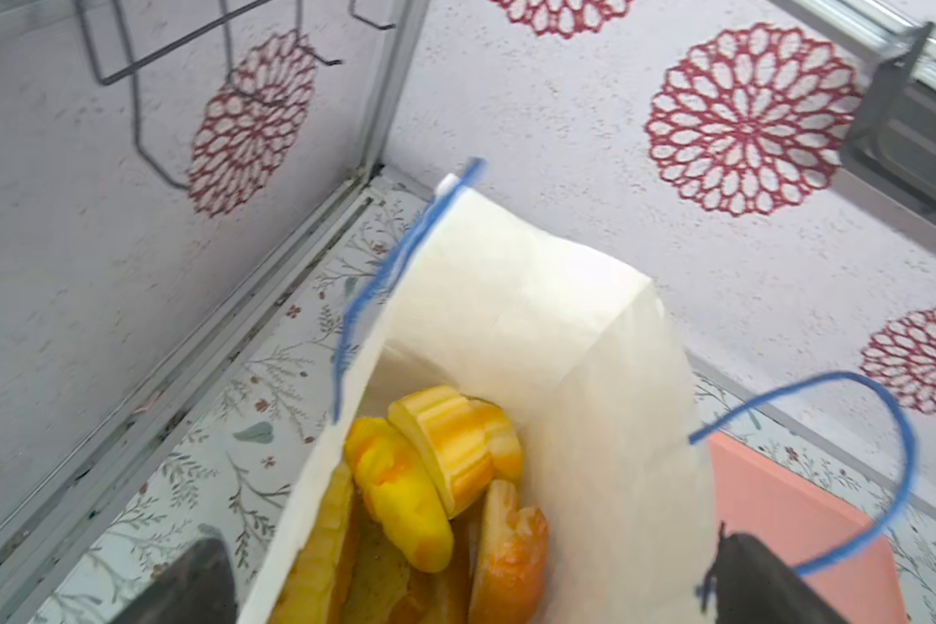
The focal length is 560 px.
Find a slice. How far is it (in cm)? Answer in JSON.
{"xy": [510, 568], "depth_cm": 33.2}
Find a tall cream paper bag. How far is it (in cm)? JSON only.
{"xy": [522, 319], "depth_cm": 39.6}
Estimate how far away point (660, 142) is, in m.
0.647
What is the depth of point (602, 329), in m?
0.381
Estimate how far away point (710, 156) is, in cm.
63.7
